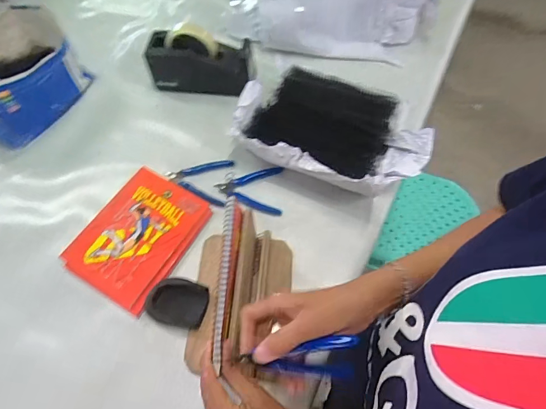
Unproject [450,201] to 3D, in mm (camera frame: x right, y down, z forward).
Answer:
(408, -8, 877)

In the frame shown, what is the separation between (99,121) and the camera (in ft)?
2.193

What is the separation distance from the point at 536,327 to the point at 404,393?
123 millimetres

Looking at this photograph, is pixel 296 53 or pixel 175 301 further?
pixel 296 53

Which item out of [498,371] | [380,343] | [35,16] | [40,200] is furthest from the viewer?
[35,16]

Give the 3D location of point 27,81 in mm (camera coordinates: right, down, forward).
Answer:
(-402, -201, 567)

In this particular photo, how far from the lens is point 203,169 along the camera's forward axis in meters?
0.631

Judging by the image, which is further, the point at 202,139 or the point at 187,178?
the point at 202,139

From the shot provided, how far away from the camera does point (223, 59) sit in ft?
2.170

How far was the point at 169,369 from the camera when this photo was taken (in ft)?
1.673

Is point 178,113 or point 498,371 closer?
point 498,371

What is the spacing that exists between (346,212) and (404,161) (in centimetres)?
12.6

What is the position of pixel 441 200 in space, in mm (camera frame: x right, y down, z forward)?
(389, -12, 881)

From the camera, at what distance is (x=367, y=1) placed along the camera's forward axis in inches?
26.72

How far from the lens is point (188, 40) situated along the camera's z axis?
0.633 metres

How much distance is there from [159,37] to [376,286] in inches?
22.67

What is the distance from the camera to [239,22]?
29.98 inches

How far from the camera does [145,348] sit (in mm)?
516

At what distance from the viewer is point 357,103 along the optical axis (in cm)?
66.1

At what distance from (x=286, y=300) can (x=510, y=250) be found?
19.5 centimetres

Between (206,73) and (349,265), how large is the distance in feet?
1.408

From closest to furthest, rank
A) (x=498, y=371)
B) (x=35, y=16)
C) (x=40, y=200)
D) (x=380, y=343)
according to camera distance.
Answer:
(x=498, y=371), (x=380, y=343), (x=40, y=200), (x=35, y=16)

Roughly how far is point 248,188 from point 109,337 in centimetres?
30.4
